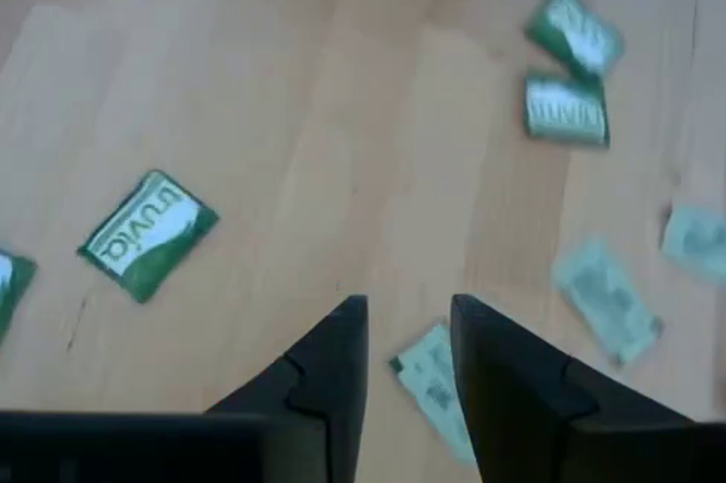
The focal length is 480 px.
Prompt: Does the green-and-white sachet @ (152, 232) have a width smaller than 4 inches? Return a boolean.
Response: true

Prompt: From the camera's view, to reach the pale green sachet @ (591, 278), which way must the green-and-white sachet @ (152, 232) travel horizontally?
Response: right

